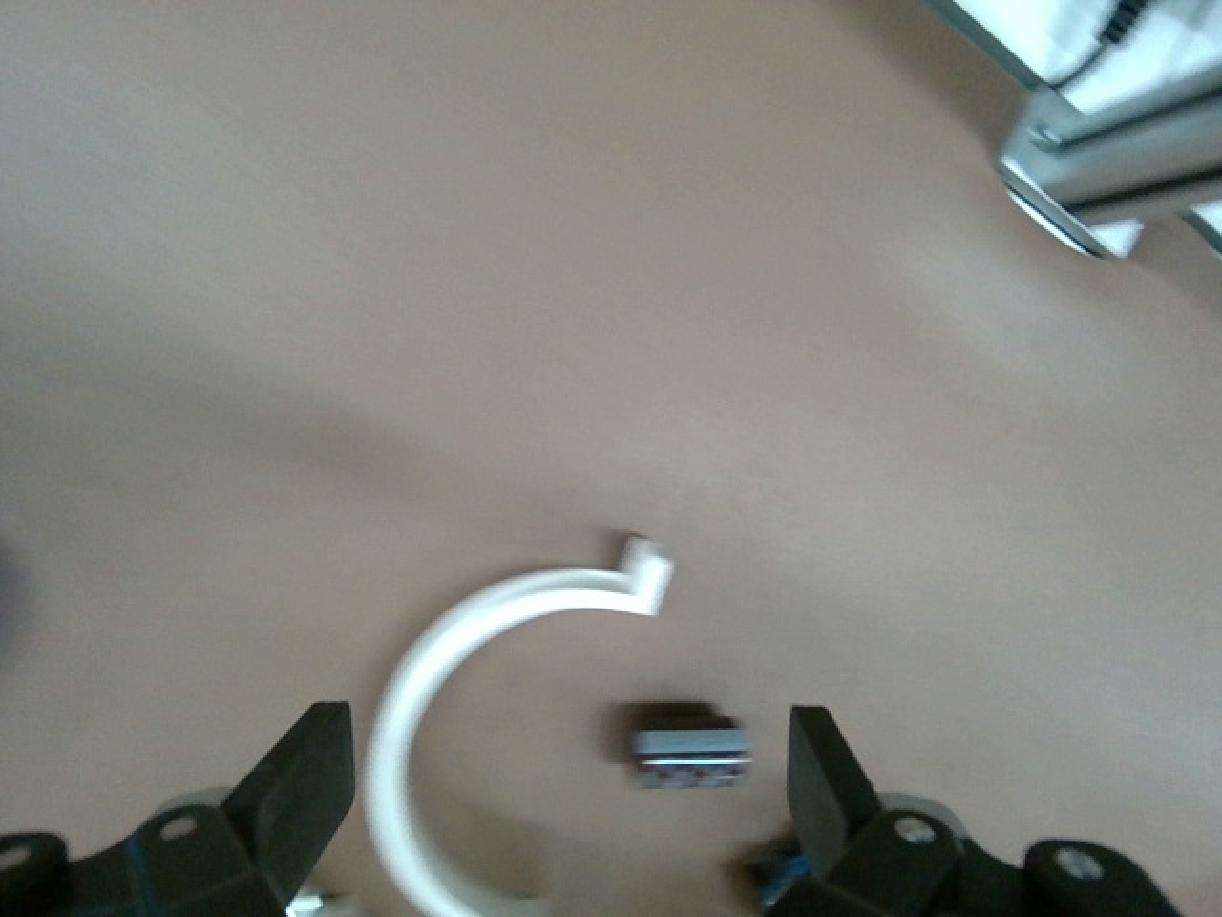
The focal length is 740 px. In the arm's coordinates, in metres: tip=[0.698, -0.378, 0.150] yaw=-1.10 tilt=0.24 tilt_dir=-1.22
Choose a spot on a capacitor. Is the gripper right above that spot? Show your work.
Capacitor: at (686, 747)
Spot straight below the gripper: (510, 582)
Offset right in the image ≈ 0.069 m
Offset up in the image ≈ -0.073 m
Image right, in the arm's axes = (cos(yaw), sin(yaw)) = (cos(-1.10), sin(-1.10)) = (0.454, -0.891)
Image up, in the arm's axes = (-sin(yaw), cos(yaw)) = (0.891, 0.454)
Move = offset right × image right + offset up × image up = 0.069 × (0.454, -0.891) + (-0.073) × (0.891, 0.454) = (-0.034, -0.095) m
Goal = tip + move = (0.698, -0.378) + (-0.034, -0.095) = (0.664, -0.473) m
Length of the move = √((-0.034)² + (-0.095)²) = 0.101 m
Lined up (within 0.02 m)? 0.101 ≥ 0.02, so no
